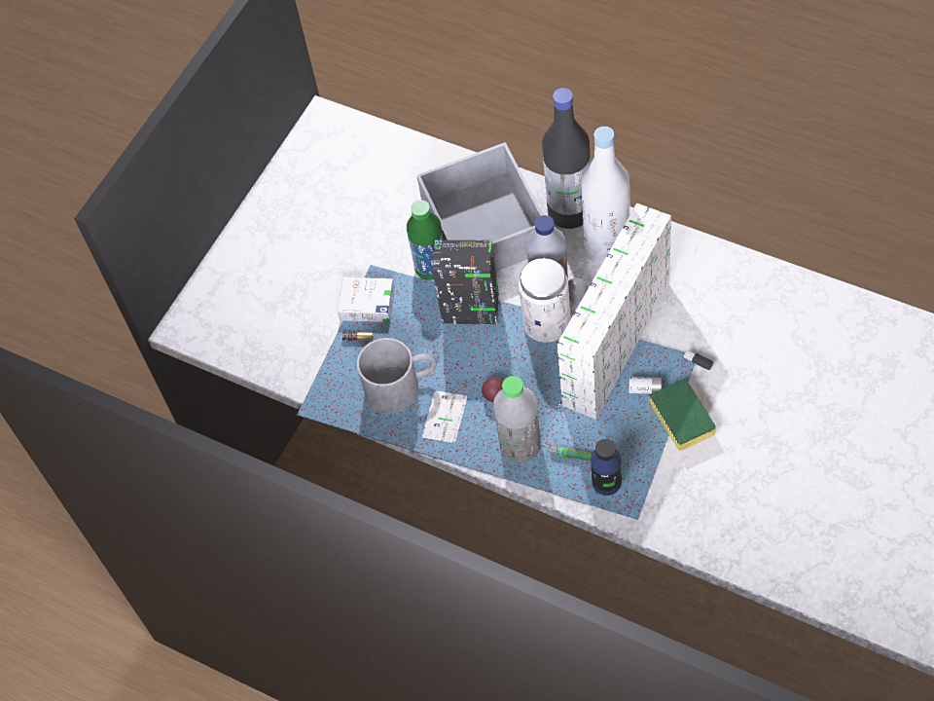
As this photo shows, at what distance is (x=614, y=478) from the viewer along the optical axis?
8.168 ft

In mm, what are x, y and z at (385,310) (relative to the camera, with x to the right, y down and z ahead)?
(-132, -66, 2709)

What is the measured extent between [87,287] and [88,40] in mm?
737

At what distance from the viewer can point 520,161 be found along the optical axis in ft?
12.411

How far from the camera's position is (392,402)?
2610mm

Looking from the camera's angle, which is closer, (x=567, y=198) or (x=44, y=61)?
(x=567, y=198)

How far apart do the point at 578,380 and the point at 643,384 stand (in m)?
0.132

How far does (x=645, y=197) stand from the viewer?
3700 mm

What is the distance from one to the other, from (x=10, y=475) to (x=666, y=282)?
1.543 metres

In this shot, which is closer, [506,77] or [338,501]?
[338,501]

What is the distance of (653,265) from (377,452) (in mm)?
1040

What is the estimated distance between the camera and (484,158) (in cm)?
280.7

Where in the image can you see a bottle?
[604,198]

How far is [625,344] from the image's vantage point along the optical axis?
259.1cm

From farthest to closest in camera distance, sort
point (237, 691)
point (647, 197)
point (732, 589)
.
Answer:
point (647, 197), point (237, 691), point (732, 589)

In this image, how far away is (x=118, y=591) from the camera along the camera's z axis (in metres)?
3.318

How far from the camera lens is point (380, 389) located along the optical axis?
257.6 centimetres

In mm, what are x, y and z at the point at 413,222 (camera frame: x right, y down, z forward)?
(-85, -204, 2658)
